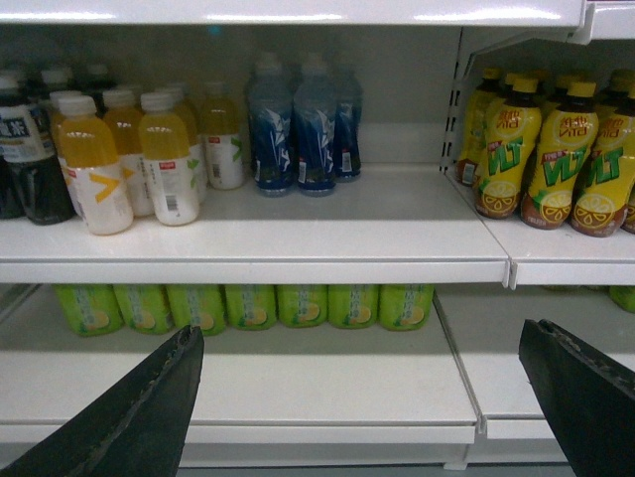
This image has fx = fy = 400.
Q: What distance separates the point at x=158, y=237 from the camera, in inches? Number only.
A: 22.8
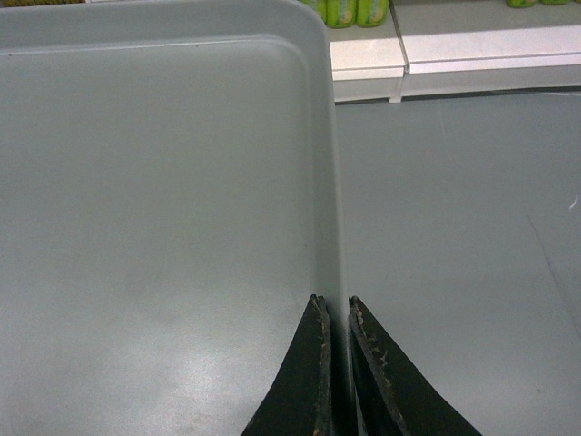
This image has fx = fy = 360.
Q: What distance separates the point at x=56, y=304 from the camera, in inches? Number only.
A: 4.3
